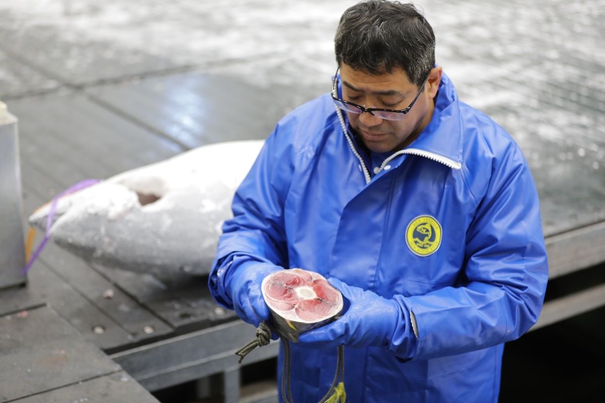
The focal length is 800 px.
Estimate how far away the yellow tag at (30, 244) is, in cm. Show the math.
Edges: (33, 227), (26, 261)
Physical span ≈ 16.8 cm
Apparent span = √((33 - 26)² + (261 - 227)²) = 35 px
Distance from the camera = focal length × physical span / apparent span = 800 × 16.8 / 35 = 384.0 cm
